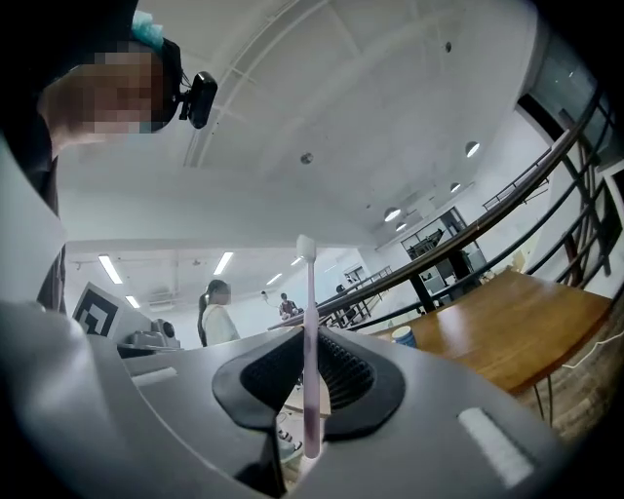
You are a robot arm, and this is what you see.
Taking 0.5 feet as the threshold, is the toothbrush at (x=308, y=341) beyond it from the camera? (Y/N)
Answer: N
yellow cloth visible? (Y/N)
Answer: N
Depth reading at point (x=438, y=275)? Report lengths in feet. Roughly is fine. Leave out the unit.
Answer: 15
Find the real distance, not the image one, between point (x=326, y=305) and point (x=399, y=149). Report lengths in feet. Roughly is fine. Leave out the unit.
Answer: 12
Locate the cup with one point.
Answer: (x=404, y=335)
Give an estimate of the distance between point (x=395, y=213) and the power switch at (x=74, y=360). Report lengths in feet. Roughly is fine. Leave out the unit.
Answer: no power switch visible
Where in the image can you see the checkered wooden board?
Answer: not found
